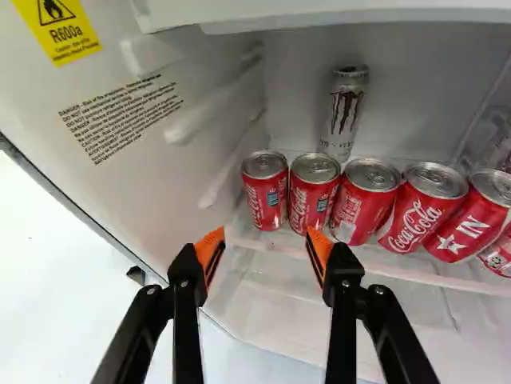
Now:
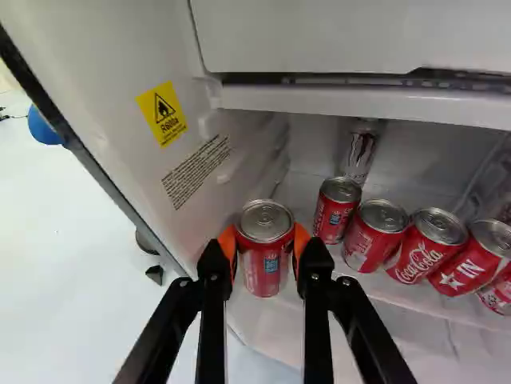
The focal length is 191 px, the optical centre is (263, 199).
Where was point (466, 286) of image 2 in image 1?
[468, 249]
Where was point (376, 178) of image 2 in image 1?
[362, 148]
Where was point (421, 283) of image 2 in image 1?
[418, 251]
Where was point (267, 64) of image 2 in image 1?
out of view
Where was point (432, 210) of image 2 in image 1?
[426, 165]
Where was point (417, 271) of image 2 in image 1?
[413, 236]
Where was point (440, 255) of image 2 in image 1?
[438, 213]
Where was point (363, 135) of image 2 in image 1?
[345, 95]
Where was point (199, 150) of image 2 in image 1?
[127, 86]
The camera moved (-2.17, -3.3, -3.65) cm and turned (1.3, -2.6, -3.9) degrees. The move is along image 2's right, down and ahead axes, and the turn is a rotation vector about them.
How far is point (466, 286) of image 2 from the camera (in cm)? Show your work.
Same point in image 1: (468, 249)
Lens distortion: too large to triangulate
Depth by eye: about 22.3 cm
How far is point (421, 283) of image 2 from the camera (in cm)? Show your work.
Same point in image 1: (418, 251)
Lens distortion: small
Without the rotation = (418, 251) rotated by (-1.3, 2.6, 3.9) degrees = (430, 269)
Shift in y = 269 - 283 = -14 px
Pixels from centre = 269 - 199 = 70 px
Depth = (focal length * move down - pixels from centre * move ahead) / shift = (191 * (-3.3) - 70 * (-3.65)) / (-14) = (-630.3 - (-255.5)) / (-14) = -374.8 / (-14) = 26.8 cm
